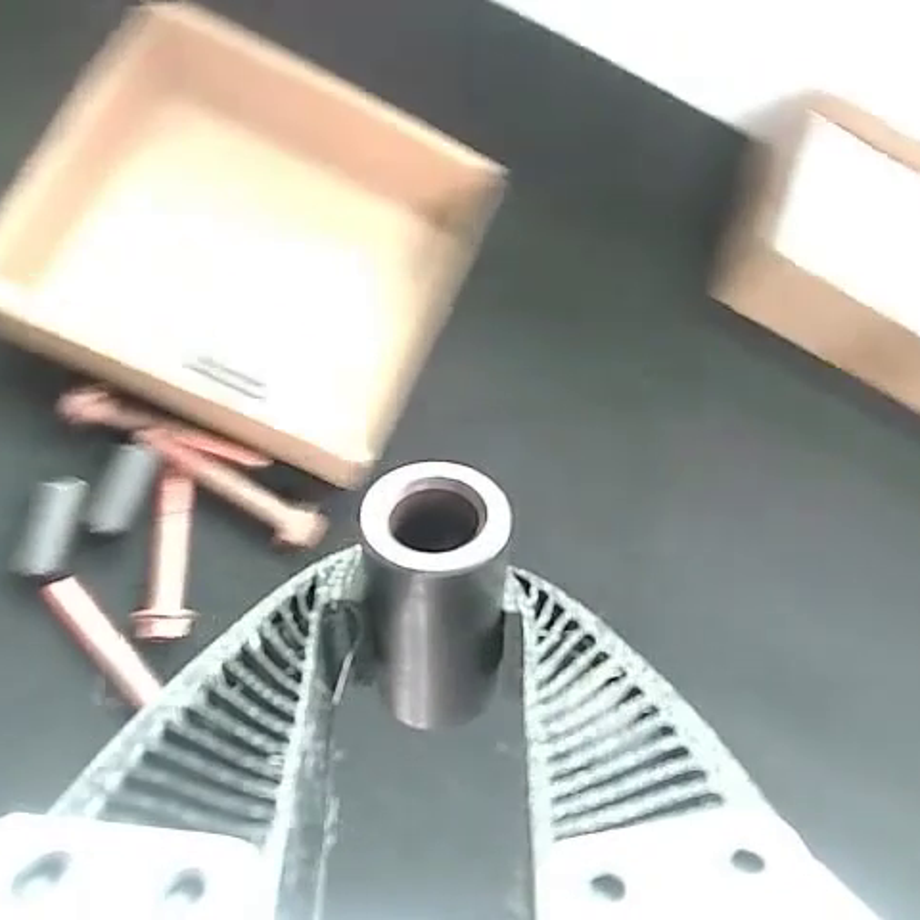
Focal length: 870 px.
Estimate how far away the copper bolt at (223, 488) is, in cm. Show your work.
Actual size ≈ 7.1 cm
Opposite edges: (161, 456), (319, 538)
Apparent size = √((319 - 161)² + (538 - 456)²) = 178 px
Distance = focal length · actual size / apparent size = 870 · 7.1 / 178 = 34.7 cm
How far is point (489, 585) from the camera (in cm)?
11.5
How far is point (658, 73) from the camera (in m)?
0.476
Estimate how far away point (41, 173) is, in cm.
32.5
